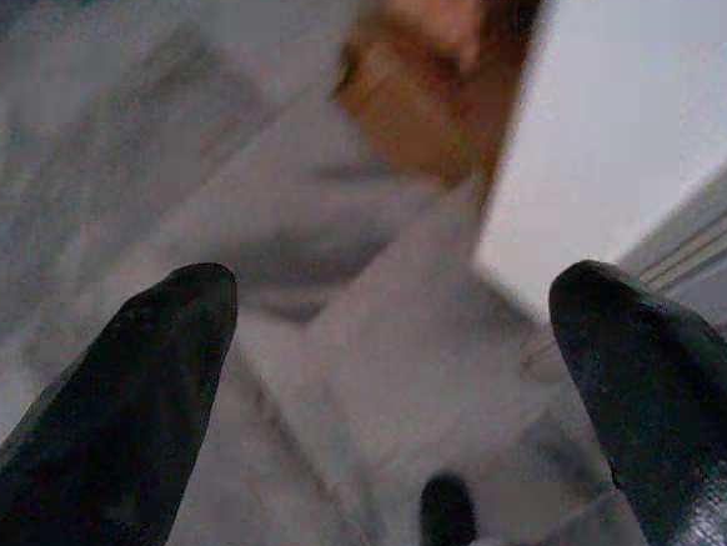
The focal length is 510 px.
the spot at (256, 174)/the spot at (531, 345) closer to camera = The spot at (531, 345).
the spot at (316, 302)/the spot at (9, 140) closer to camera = The spot at (316, 302).
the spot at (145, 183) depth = 87.1 centimeters.
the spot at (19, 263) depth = 86.9 centimeters.
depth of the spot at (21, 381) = 81.5 centimeters.
